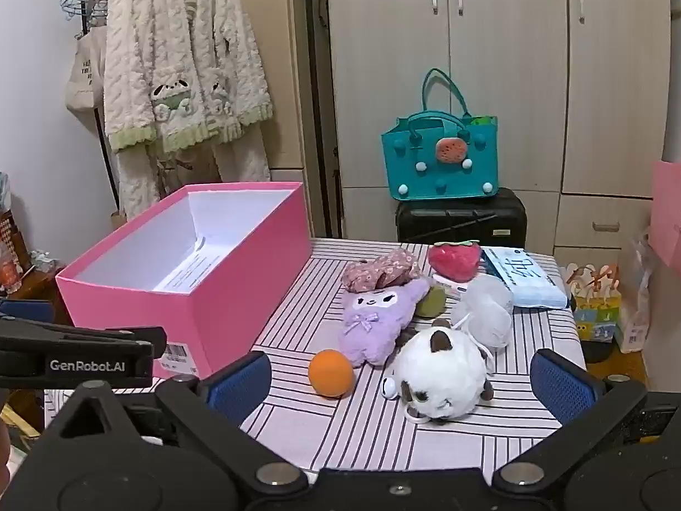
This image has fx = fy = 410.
Judging by the image, how wide do you think the white plush cat at (440, 374) is, in metres? A rough figure will do. 0.07m.
Looking at the picture, what's the actual width of the teal felt handbag at (437, 153), in metres? A rough figure will do. 0.29m.
In this picture, how far from the camera is the black suitcase at (492, 221), in metres? A rough figure will do. 1.03m.
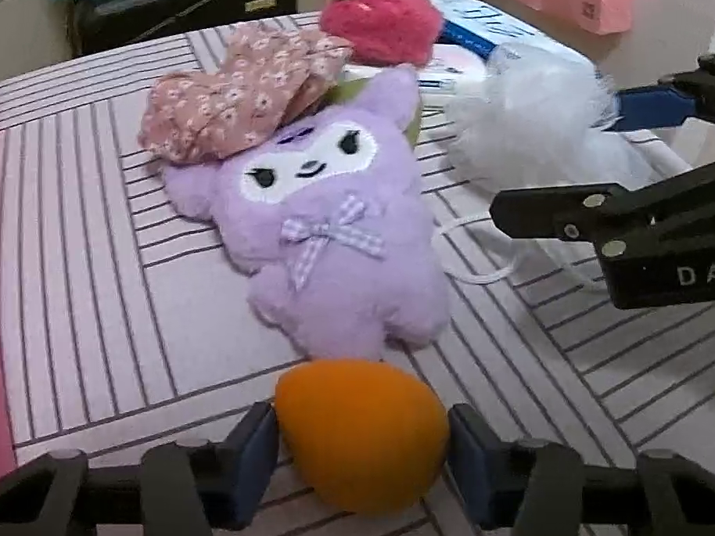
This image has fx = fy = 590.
Judging by the image, how wide do you think the smooth orange egg-shaped sponge at (365, 431) is, in metres? A rough figure will do. 0.04m.
In this picture, how far from the camera is the smooth orange egg-shaped sponge at (365, 431), in metres? A rough figure will do. 0.13m.
